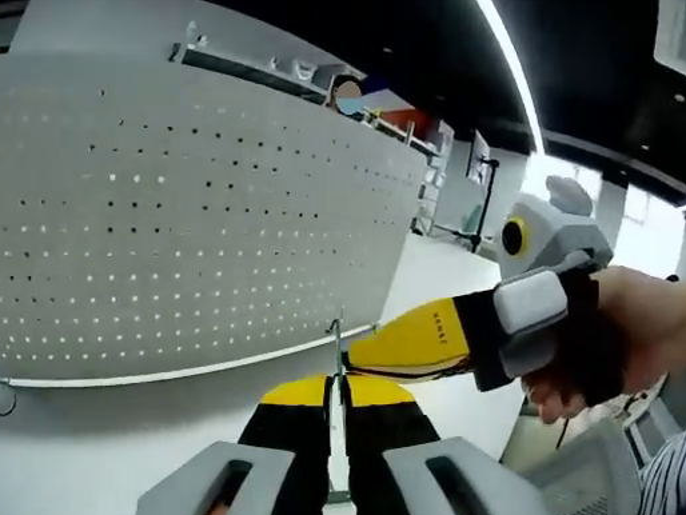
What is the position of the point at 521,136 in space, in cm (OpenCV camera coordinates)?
(338.4, -220.1, 419.1)

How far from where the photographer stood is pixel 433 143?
4.42 metres

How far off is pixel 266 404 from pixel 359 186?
372mm

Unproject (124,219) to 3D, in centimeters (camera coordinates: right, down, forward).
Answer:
(-21.0, -3.4, 21.2)

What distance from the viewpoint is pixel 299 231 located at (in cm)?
37.1

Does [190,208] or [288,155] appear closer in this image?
[190,208]

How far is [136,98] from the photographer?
0.573ft

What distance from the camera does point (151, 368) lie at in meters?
0.28

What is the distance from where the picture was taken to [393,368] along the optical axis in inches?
4.27

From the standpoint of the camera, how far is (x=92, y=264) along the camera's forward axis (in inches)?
7.85

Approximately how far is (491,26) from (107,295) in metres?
2.78

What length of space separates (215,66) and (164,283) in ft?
8.16

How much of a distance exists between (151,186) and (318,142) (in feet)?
0.68

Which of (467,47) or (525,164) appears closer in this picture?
(467,47)

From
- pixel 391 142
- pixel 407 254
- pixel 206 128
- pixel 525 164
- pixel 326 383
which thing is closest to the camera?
pixel 326 383

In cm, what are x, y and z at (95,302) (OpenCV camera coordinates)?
(-25.9, 5.2, 21.0)

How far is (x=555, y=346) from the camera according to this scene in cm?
10.3

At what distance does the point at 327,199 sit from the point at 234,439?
330mm

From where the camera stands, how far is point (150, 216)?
0.23 metres

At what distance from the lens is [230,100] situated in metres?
0.24

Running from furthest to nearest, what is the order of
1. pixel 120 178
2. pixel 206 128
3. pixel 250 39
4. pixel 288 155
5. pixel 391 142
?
pixel 250 39 > pixel 391 142 > pixel 288 155 > pixel 206 128 > pixel 120 178

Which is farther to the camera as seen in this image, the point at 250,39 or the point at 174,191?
the point at 250,39

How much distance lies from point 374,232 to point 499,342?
1.279 feet
